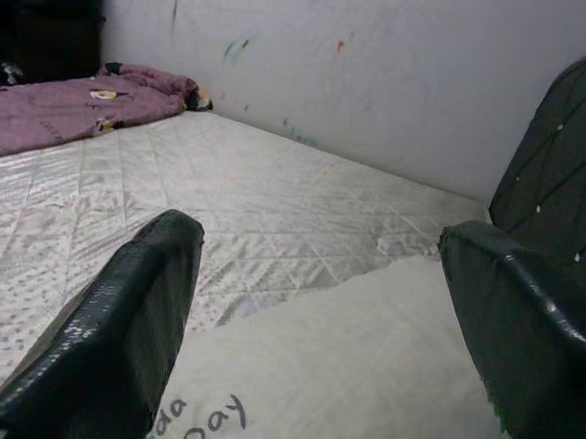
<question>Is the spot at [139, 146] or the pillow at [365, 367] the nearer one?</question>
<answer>The pillow at [365, 367]</answer>
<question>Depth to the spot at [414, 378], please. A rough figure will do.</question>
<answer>35 centimetres</answer>
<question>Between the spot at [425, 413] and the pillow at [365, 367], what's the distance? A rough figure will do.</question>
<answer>6 centimetres</answer>
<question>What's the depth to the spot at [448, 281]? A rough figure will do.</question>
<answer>10 centimetres</answer>
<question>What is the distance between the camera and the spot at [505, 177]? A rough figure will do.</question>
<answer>123 centimetres</answer>
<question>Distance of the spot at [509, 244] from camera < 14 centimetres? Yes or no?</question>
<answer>Yes</answer>
